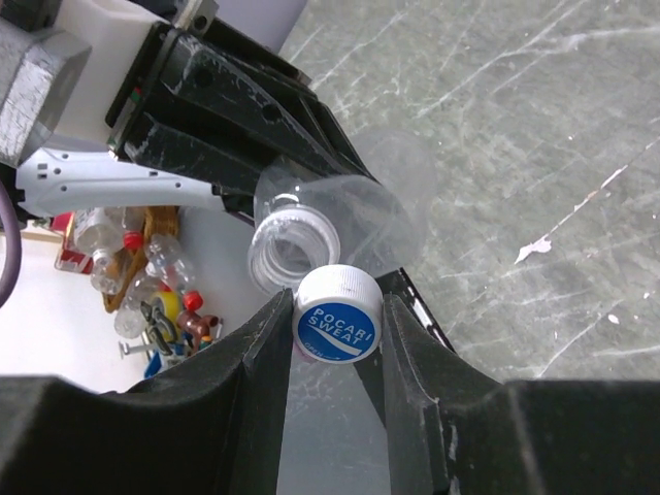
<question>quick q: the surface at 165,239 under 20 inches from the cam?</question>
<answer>No</answer>
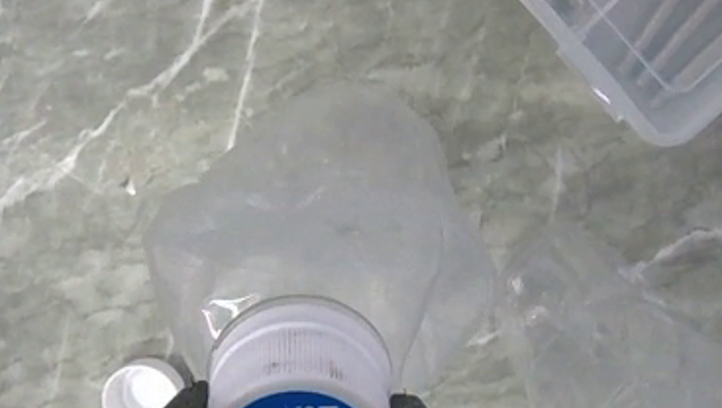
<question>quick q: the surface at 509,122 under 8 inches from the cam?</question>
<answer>No</answer>
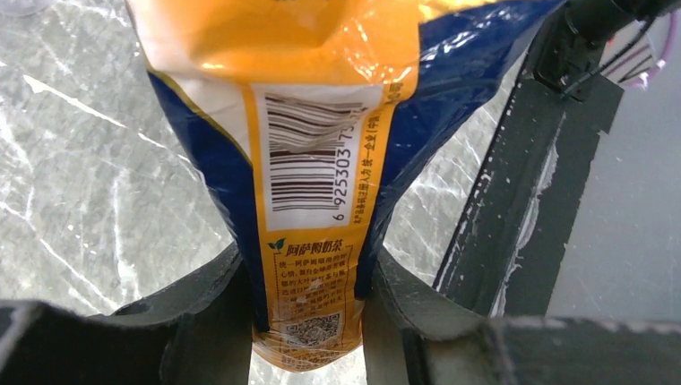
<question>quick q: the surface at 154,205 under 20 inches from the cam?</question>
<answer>Yes</answer>
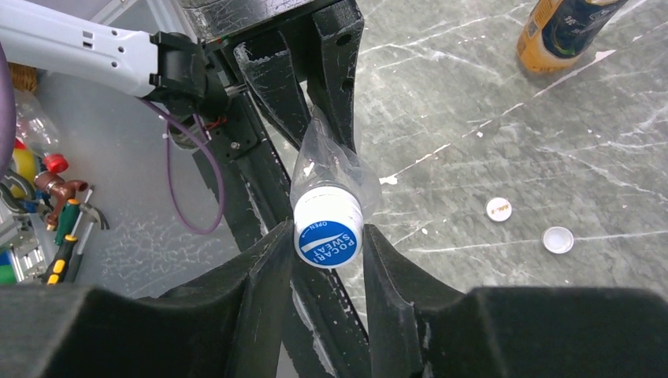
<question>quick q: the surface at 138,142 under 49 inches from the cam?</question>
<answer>Yes</answer>
